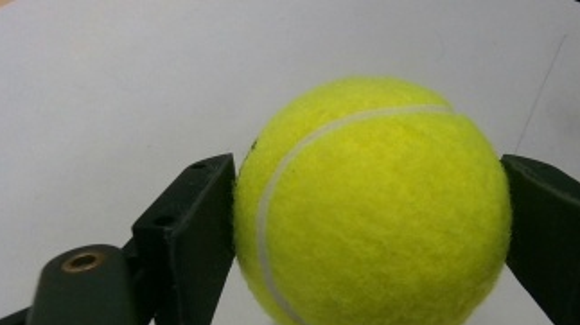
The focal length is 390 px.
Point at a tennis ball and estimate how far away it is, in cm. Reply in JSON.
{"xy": [370, 218], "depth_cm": 7.8}
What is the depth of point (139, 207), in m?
0.175
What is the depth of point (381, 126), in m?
0.082
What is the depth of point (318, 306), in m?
0.085
